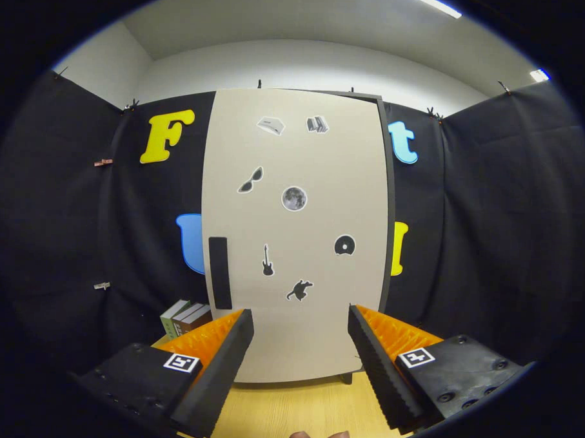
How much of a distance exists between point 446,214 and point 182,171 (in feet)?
4.580

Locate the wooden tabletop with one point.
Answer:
(294,406)

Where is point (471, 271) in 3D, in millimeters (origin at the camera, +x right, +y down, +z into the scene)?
(956, 320, 799)

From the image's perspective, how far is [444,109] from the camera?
39.13 inches

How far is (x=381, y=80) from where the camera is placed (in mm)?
974

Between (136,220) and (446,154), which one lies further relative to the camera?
(446,154)

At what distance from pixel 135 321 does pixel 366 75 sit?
2.051 meters

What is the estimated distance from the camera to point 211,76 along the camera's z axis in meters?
0.841

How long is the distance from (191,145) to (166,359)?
87.0 centimetres

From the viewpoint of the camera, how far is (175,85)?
2.666ft

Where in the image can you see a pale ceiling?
(300, 20)

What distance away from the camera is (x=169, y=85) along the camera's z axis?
80.7 cm

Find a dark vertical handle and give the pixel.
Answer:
(220, 273)

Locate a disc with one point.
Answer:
(344, 245)

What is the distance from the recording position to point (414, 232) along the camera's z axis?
3.382ft

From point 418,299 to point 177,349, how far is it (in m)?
1.421

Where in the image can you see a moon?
[294,199]

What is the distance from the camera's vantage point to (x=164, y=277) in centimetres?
75.5

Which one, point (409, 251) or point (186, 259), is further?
point (409, 251)

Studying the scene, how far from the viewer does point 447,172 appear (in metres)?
0.996

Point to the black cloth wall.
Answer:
[494,226]

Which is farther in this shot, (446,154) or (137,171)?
(446,154)

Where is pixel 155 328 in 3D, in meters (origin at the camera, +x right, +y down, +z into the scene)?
(-0.709, 0.633, 0.767)
